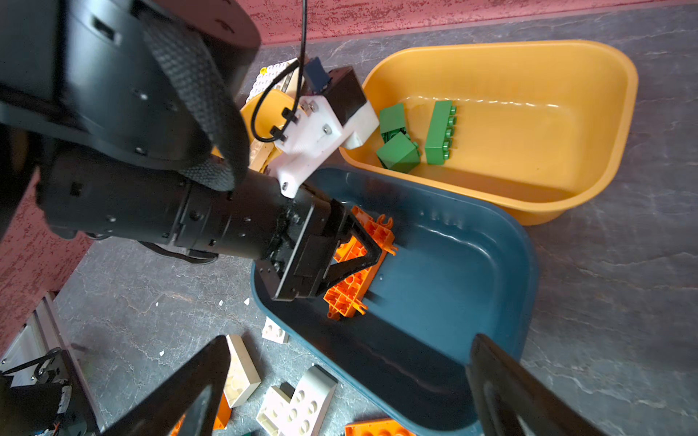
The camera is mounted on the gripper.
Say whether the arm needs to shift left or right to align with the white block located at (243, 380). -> left
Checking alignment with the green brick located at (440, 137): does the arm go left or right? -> right
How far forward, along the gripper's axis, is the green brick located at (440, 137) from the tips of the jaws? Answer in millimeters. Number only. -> 217
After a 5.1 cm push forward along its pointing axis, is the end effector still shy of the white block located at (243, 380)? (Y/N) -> Y
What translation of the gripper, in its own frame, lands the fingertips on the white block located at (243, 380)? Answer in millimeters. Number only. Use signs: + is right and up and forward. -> [-114, -190, 103]
